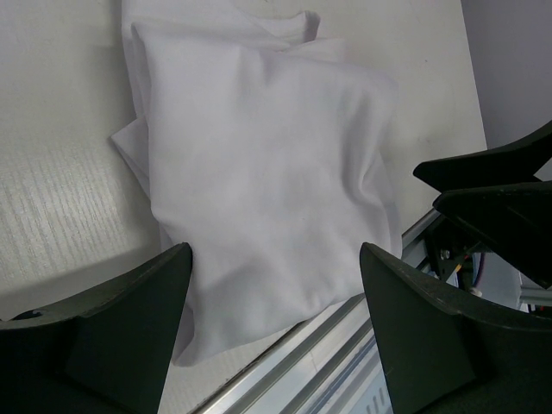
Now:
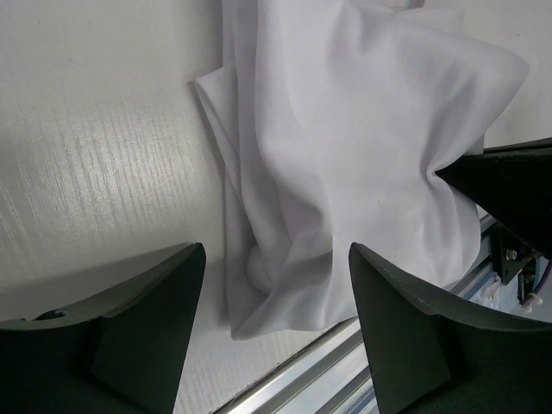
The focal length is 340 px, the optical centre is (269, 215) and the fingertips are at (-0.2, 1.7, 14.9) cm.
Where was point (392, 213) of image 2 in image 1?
[318, 227]
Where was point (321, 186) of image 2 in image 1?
[246, 214]
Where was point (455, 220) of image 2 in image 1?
[385, 225]
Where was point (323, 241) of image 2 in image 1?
[253, 262]
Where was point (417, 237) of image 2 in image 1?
[345, 245]
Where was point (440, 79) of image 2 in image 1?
[338, 103]
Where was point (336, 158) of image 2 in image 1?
[261, 183]
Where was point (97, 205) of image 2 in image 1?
[30, 247]
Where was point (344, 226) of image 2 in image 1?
[273, 245]
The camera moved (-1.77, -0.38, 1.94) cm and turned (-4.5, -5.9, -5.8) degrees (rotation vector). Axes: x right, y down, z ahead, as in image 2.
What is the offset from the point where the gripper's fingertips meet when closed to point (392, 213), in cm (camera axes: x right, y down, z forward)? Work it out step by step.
Same point in image 1: (318, 227)
Lens distortion: small
Without the rotation = (318, 227) rotated by (4.5, 5.9, 5.8) degrees = (354, 207)
Shift in x = 354 - 392 = -38 px
Pixels from centre = 354 - 269 = 85 px
Depth = (focal length · move right - pixels from centre · move ahead) / shift = (340 · (-1.77) - 85 · 1.94) / (-38) = (-601.8 - 164.9) / (-38) = -766.7 / (-38) = 20.2 cm
Right of the camera = (x - centre x) · depth / focal length = (392 - 269) · 20.2 / 340 = 7.3 cm
Down from the camera = (y - centre y) · depth / focal length = (213 - 215) · 20.2 / 340 = -0.1 cm
Offset = (right, down, depth) - fingertips = (7.3, -0.1, 20.2) - (-0.2, 1.7, 14.9) = (7.5, -1.8, 5.3) cm
Is that point where the fingertips would close? no
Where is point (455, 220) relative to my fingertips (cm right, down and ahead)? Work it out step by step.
Same point in image 1: (385, 225)
Lens distortion: small, but there's too little parallax to triangulate reliably
Depth by eye ≈ 22.7 cm
Right of the camera ≈ 12.7 cm
Down from the camera ≈ 0.3 cm
Offset = (right, down, depth) - fingertips = (12.7, 0.3, 22.7) - (-0.2, 1.7, 14.9) = (12.9, -1.4, 7.8) cm
Is that point where the fingertips would close? no
